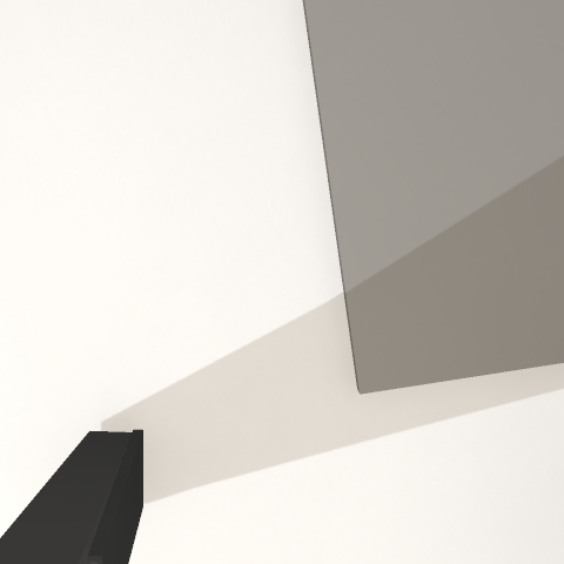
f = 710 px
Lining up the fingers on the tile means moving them 17 mm right and 50 mm up.
